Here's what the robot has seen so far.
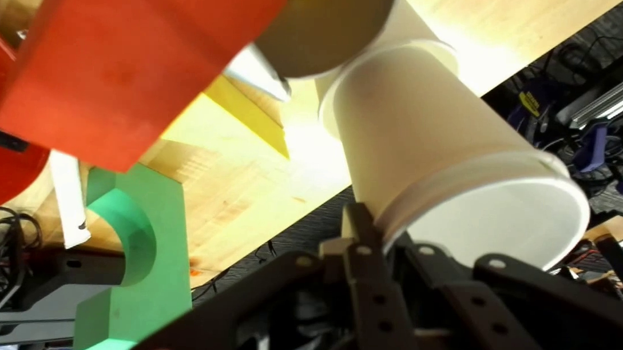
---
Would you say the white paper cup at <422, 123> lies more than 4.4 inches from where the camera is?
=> yes
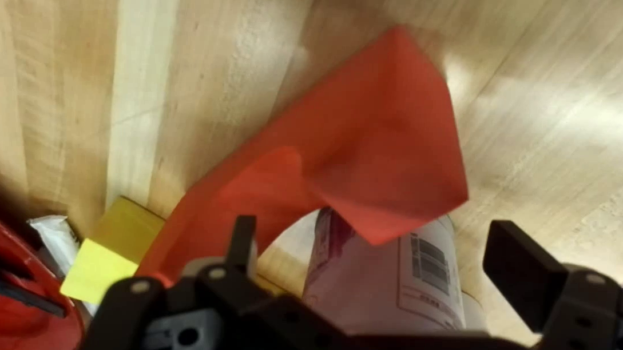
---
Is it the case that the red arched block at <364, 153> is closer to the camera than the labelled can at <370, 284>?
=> yes
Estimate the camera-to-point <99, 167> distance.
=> 9.6 inches
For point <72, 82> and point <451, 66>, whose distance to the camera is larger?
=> point <72, 82>
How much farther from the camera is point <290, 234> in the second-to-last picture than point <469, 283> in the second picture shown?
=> 98.4 inches
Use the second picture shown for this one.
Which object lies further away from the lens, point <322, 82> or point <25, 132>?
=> point <25, 132>
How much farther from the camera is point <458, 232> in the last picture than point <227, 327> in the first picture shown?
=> 5.2 inches
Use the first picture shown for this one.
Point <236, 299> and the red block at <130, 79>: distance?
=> 2.3 inches
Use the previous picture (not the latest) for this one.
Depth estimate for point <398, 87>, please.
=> 6.9 inches
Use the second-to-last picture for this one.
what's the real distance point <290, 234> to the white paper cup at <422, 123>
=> 103.5 inches
